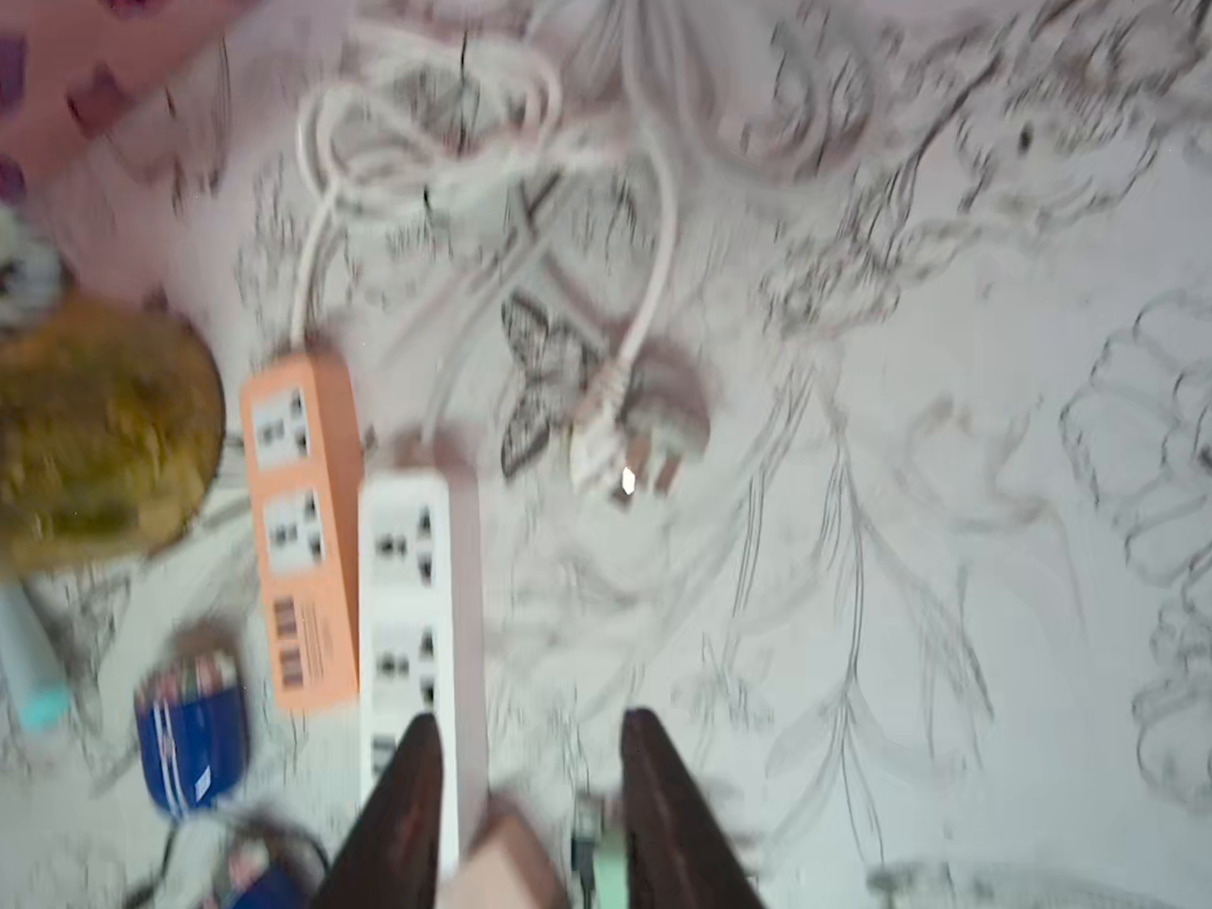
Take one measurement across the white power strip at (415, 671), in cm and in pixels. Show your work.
Real span: about 5.6 cm
Edges: (360, 672), (482, 670)
Span in the image = sqrt((482 - 360)^2 + (672 - 670)^2) = 122 px
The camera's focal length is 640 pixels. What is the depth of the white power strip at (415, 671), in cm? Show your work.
Distance = focal length * real span / span in the image = 640 * 5.6 / 122 = 29.4 cm
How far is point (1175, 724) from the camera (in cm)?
22.0
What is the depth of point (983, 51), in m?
0.266
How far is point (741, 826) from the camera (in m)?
0.262
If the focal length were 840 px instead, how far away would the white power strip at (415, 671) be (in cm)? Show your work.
Distance = focal length * real span / span in the image = 840 * 5.6 / 122 = 38.6 cm
